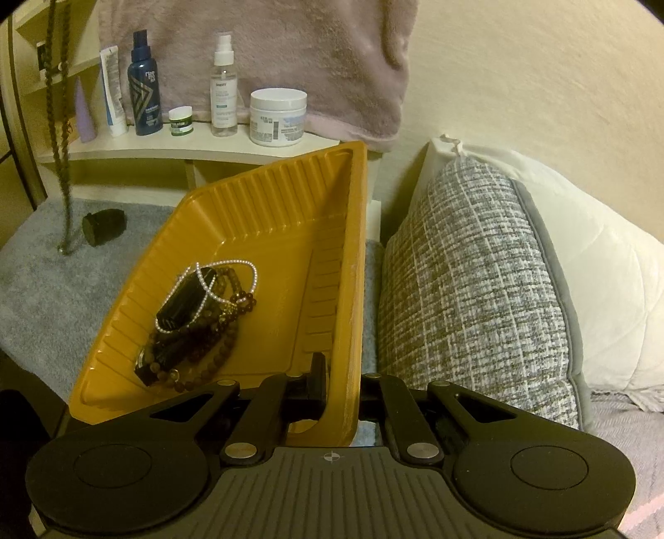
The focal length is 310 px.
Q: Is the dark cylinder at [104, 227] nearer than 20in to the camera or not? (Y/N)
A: Y
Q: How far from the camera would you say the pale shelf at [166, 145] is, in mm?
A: The camera is 311mm from the pale shelf at [166, 145].
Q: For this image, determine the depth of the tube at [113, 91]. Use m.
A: The depth is 0.280m.
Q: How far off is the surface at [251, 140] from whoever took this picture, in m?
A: Roughly 0.324m.
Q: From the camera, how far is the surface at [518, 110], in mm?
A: 316mm, roughly.
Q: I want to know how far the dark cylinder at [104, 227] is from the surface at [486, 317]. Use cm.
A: 41.7cm
